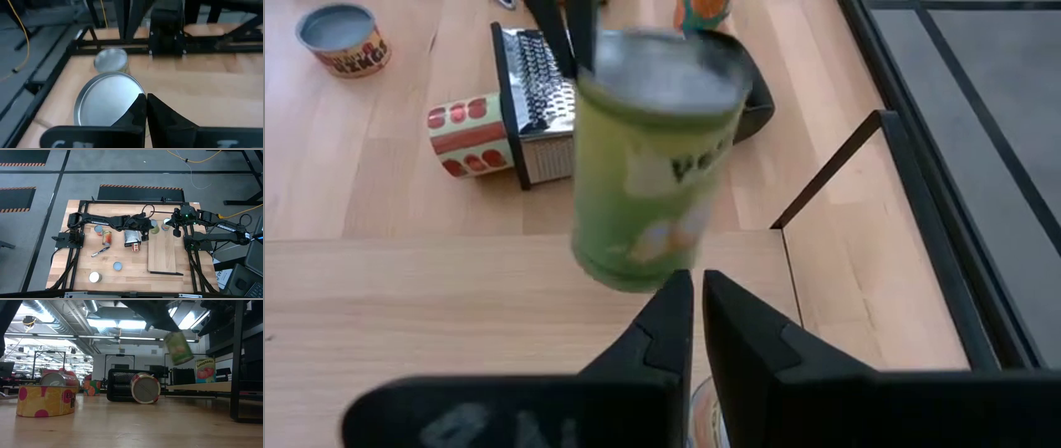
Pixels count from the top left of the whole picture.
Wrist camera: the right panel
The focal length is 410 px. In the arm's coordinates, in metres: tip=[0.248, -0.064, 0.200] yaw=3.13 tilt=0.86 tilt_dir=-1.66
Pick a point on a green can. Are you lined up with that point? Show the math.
Green can: pixel (651, 162)
Spot straight below the gripper: (649, 384)
Offset right in the picture ≈ -0.014 m
Offset up in the picture ≈ 0.052 m
Picture right, in the arm's axes = (cos(yaw), sin(yaw)) = (cos(3.13), sin(3.13)) = (-1.000, 0.012)
Picture up, in the arm's axes = (-sin(yaw), cos(yaw)) = (-0.012, -1.000)
Move = offset right × picture right + offset up × picture up = -0.014 × (-1.000, 0.012) + 0.052 × (-0.012, -1.000) = (0.013, -0.052) m
Goal = tip + move = (0.248, -0.064) + (0.013, -0.052) = (0.261, -0.116) m
Distance to move = √(0.013² + (-0.052)²) = 0.054 m
Lined up (within 0.02 m)? 0.054 ≥ 0.02, so no
